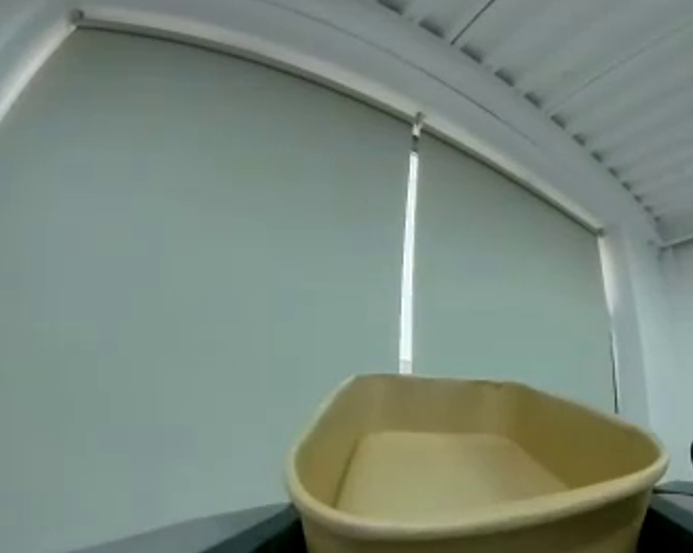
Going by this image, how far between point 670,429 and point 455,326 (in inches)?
85.20

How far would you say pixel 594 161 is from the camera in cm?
181.5

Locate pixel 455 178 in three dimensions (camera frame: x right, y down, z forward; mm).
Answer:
(527, -526, 1602)

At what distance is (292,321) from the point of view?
108.8 centimetres

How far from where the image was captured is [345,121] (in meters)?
1.469

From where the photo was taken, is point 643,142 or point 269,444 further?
point 643,142

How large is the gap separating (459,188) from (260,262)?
3.396ft

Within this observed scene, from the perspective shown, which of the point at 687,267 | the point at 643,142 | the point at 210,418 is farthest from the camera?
the point at 687,267

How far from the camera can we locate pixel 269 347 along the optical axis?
1.036 m

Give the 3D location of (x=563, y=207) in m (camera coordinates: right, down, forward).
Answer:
(1.459, -0.564, 1.926)

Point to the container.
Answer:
(476, 503)

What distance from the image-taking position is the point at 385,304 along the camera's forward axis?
1220 millimetres

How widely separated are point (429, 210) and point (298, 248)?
0.636 meters

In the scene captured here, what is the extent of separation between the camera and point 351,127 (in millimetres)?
1469

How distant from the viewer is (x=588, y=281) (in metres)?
1.807

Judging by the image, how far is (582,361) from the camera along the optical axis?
152.1cm

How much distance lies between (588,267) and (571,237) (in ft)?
0.847

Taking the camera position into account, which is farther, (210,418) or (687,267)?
(687,267)
